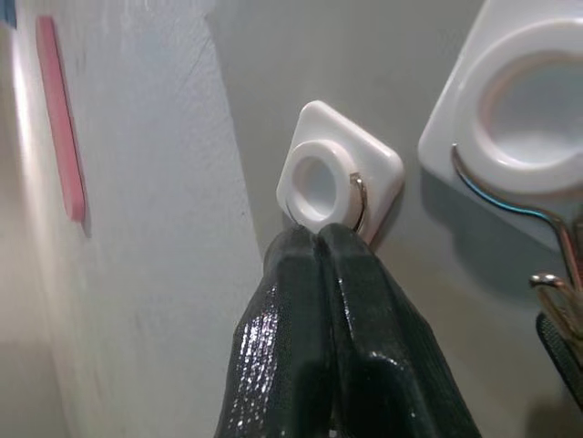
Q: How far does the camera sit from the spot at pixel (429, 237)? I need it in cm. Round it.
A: 9
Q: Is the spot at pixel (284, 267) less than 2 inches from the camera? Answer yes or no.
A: No.
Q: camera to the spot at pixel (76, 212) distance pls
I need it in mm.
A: 465
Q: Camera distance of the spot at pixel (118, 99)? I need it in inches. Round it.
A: 11
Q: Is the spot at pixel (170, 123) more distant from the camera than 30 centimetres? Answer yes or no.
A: No.
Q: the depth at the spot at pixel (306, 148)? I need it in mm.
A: 109
